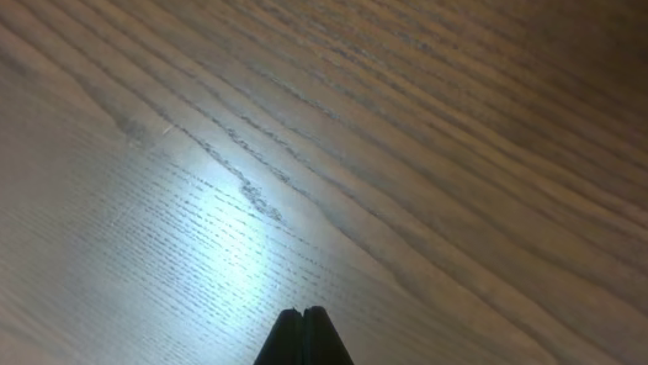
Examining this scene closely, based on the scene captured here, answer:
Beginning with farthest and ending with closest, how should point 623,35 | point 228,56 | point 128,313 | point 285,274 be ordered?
point 128,313, point 285,274, point 228,56, point 623,35

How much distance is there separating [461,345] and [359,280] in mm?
61

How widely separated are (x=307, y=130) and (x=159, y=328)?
161 mm

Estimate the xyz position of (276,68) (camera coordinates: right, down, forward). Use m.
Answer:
(-0.023, -0.054, 0.189)

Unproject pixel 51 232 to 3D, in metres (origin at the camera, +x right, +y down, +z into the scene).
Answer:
(-0.176, 0.032, 0.244)

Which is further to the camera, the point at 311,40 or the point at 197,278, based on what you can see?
the point at 197,278

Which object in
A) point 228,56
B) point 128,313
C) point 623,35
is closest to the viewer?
point 623,35

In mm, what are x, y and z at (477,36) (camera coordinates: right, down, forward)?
(63, -60, 170)

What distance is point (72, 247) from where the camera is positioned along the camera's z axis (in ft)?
0.799

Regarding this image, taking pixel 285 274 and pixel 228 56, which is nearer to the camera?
pixel 228 56

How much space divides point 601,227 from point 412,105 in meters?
0.097

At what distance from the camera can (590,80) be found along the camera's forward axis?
0.166 m

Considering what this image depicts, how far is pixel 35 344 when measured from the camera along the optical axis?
0.903 ft

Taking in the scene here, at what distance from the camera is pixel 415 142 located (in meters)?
0.185

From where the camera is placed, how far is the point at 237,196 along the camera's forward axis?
21.0cm

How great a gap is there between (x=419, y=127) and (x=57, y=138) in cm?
20.4

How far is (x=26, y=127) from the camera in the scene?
22.7cm

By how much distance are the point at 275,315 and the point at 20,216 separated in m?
0.180

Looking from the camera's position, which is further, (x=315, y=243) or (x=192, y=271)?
(x=192, y=271)

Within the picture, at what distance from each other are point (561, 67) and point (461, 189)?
6.2cm

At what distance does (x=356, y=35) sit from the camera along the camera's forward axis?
17.9 cm

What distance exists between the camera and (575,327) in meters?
0.192

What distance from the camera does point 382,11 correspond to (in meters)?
0.174
